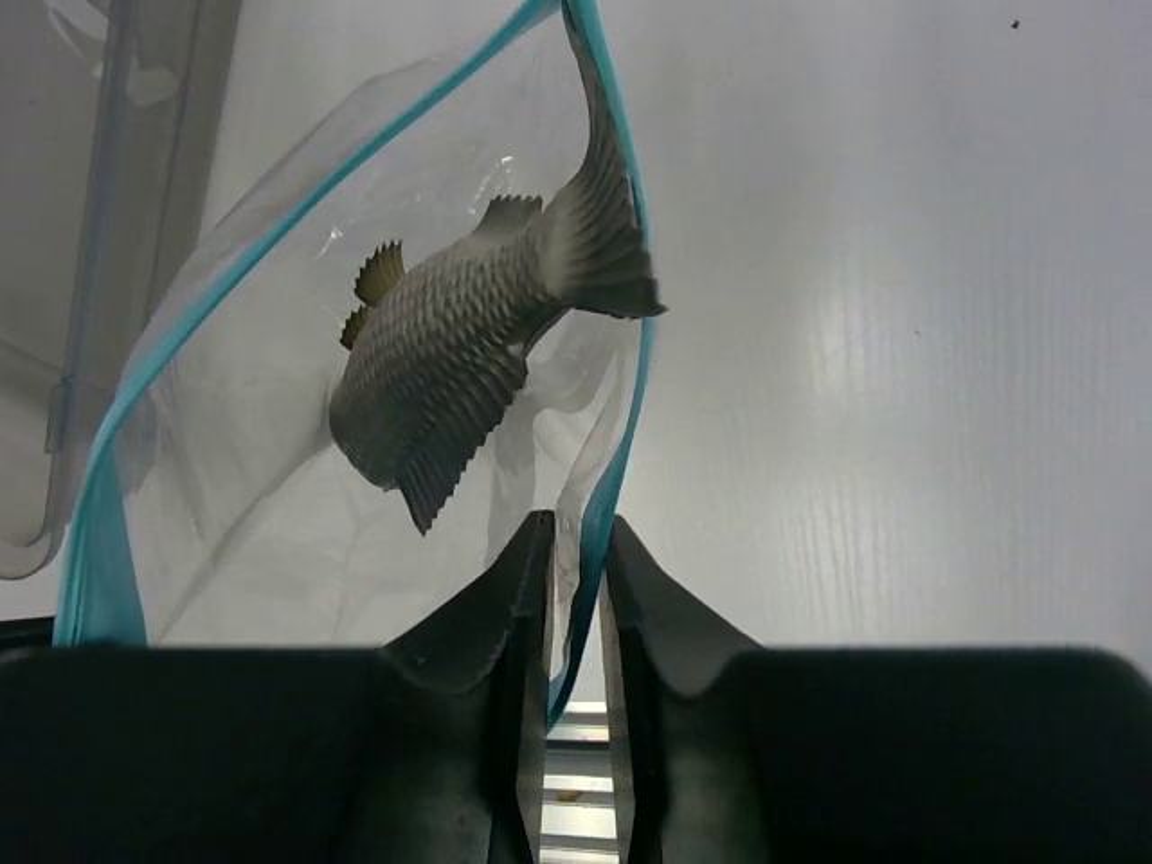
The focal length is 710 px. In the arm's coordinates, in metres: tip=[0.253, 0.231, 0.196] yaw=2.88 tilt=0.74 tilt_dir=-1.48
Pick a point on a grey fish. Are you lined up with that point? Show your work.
Grey fish: at (459, 360)
Going straight down, the gripper lands at: (702, 411)
Gap right in the image ≈ -0.028 m
Gap up in the image ≈ 0.036 m
Image right, in the arm's axes = (cos(yaw), sin(yaw)) = (cos(2.88), sin(2.88)) = (-0.966, 0.259)
Image up, in the arm's axes = (-sin(yaw), cos(yaw)) = (-0.259, -0.966)
Move = gap right * image right + gap up * image up = -0.028 * (-0.966, 0.259) + 0.036 * (-0.259, -0.966) = (0.018, -0.042) m
Goal = tip + move = (0.253, 0.231) + (0.018, -0.042) = (0.271, 0.189) m
Distance to move = sqrt(0.018^2 + (-0.042)^2) = 0.046 m
Lined up (within 0.02 m)? 0.046 >= 0.02, so no
